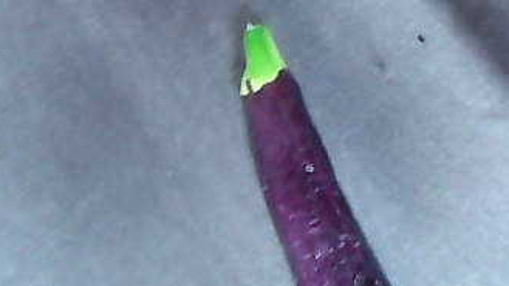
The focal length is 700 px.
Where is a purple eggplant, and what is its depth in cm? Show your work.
Location: (327, 232)
Edges: (274, 226), (343, 194)
Size in pixels = sqrt((343 - 274)^2 + (226 - 194)^2) = 76 px
True size ≈ 3.4 cm
Distance = focal length * true size / size in pixels = 700 * 3.4 / 76 = 31.3 cm
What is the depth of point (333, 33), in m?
0.351
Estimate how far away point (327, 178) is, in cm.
31.4
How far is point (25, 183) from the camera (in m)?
0.333
